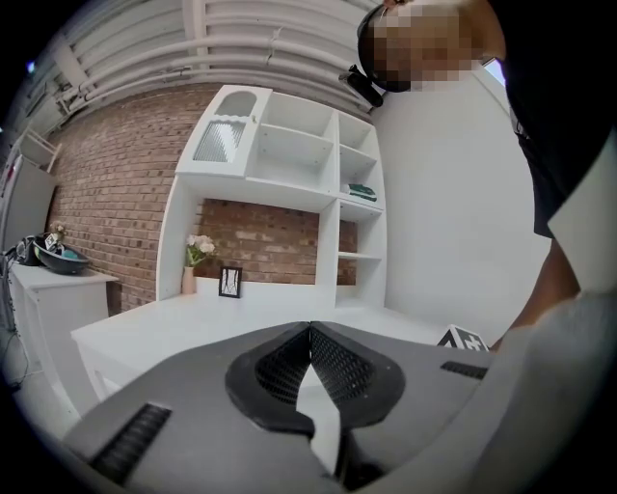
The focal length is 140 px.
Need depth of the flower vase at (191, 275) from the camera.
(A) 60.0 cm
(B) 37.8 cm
(A) 60.0 cm
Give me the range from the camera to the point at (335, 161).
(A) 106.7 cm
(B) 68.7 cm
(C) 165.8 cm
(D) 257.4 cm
(B) 68.7 cm
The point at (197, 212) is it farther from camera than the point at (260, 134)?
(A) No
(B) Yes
(B) Yes
